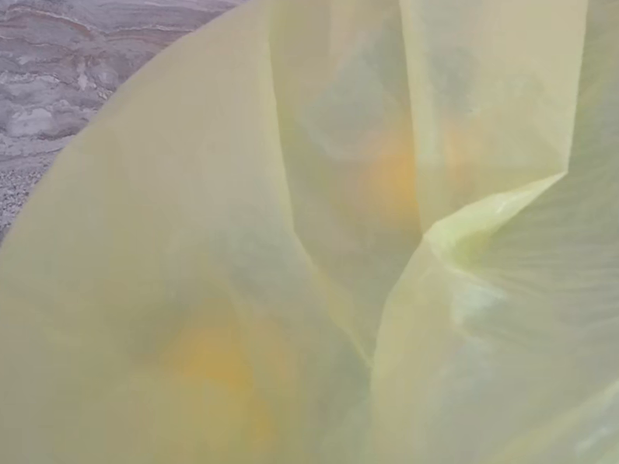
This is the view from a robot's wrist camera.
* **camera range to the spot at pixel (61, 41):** 0.34 m
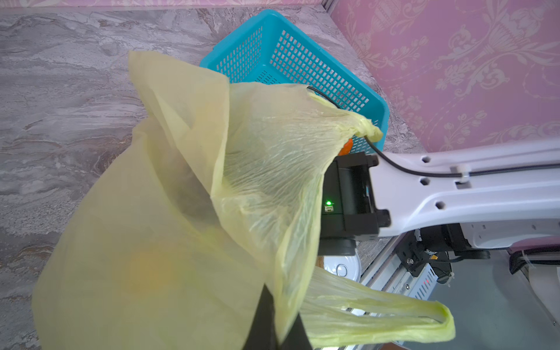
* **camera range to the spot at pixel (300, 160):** 0.14 m
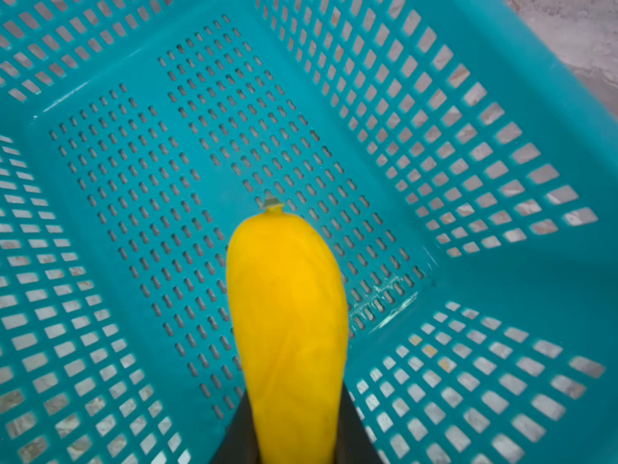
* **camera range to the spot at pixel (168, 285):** 0.18 m
